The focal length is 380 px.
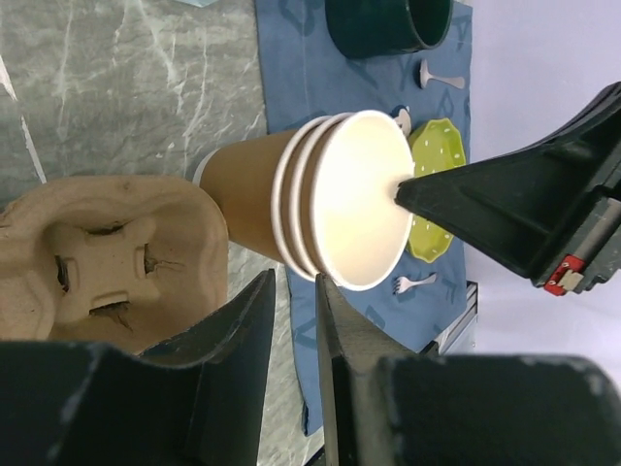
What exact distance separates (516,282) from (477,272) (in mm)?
72

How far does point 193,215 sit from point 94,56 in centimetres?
11.0

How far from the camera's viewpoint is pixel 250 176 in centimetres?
19.7

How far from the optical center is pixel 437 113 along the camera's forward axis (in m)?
0.53

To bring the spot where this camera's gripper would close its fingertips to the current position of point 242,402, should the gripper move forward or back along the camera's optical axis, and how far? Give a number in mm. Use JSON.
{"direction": "back", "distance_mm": 48}

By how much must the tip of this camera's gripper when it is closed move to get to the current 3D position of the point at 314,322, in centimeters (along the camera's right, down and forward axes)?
(1.2, 7.2, 24.3)

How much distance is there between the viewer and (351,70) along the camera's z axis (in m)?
0.38

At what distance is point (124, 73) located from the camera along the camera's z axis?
0.23 metres

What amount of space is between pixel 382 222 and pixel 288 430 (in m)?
0.28

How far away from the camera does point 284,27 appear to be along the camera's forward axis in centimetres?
31.1

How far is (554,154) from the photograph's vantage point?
0.591ft

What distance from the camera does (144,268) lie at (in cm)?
22.5

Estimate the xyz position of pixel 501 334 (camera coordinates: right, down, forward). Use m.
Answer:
(0.393, 0.203, 0.772)

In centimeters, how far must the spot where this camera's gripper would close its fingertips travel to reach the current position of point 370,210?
9.1

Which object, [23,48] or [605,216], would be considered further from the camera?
[23,48]

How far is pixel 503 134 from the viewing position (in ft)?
2.08

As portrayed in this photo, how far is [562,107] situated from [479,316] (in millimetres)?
425

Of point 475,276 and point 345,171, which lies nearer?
point 345,171

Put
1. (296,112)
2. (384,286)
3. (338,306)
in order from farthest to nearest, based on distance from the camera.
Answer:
(384,286), (296,112), (338,306)

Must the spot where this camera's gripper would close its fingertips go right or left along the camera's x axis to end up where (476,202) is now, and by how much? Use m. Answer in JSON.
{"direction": "right", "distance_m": 0.094}

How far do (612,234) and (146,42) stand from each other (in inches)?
10.72

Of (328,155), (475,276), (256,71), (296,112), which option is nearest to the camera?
(328,155)

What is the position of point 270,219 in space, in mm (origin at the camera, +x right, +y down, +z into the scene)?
(-19, -7, 182)

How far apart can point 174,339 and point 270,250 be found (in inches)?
4.70

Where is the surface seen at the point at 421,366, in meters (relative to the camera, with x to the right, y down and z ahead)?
(0.010, 0.012, 0.034)

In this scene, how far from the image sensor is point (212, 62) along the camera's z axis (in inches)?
10.66

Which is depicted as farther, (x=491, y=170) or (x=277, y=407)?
(x=277, y=407)
